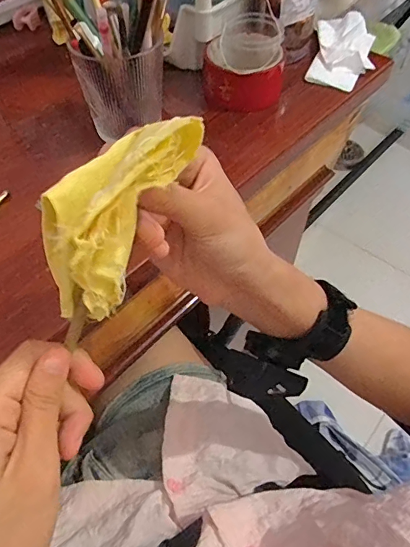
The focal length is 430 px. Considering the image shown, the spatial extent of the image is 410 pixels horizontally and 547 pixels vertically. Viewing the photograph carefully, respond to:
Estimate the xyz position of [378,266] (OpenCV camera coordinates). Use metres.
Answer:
(0.529, -0.022, 1.347)

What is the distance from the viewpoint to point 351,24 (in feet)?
1.84

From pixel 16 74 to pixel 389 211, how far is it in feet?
4.29

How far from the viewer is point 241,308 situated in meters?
0.28

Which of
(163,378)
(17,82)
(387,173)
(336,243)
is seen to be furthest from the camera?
(387,173)

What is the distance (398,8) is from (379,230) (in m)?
1.15

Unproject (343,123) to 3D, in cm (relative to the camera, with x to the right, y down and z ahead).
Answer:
(18.2, -19.7, 57.6)

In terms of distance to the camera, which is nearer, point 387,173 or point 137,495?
point 137,495

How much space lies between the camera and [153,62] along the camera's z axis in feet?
1.29

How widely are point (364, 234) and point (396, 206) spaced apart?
0.895 ft

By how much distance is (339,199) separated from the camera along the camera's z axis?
1.42m

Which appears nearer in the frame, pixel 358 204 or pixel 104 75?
pixel 104 75

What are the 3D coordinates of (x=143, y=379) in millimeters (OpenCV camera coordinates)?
(-77, 132, 539)

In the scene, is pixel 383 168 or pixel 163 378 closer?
pixel 163 378

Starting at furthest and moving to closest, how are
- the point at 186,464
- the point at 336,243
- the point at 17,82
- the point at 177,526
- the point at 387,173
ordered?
the point at 387,173 > the point at 336,243 > the point at 17,82 > the point at 186,464 > the point at 177,526

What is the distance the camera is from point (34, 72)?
639 mm

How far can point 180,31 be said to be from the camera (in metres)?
0.48

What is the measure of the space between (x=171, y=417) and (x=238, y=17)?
0.44 meters

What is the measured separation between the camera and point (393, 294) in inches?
54.14

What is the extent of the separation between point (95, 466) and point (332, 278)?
1.22 m

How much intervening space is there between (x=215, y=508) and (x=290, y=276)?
206 millimetres

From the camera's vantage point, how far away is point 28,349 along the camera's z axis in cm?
21.1

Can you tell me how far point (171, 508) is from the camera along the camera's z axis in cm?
38.6
